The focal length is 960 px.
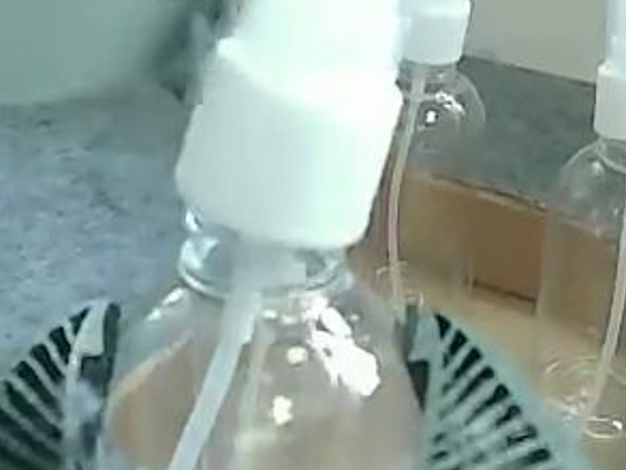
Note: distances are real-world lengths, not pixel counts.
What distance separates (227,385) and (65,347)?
2.0 centimetres

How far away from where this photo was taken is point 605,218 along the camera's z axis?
0.262 meters

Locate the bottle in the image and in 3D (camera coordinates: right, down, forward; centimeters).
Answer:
[272, 419], at (-0.5, 2.1, 11.0)

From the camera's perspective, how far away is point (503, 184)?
1.351ft

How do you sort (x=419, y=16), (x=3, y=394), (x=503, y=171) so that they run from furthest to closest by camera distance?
(x=503, y=171)
(x=419, y=16)
(x=3, y=394)

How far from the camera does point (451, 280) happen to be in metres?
0.340

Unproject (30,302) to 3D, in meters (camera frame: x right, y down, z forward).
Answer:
(-0.105, 0.025, 0.361)

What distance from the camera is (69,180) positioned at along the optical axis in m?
0.421

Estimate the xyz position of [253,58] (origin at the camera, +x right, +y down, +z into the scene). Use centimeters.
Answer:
(-0.6, -1.8, 9.6)

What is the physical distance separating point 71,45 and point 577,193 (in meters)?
0.194

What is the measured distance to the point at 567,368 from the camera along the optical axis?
0.977 ft

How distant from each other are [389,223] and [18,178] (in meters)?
0.188

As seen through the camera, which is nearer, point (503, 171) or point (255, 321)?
point (255, 321)

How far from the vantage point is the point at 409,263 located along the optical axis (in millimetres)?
329

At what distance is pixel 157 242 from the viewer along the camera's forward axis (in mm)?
387

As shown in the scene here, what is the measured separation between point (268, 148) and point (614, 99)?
170 mm

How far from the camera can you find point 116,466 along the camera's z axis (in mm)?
110
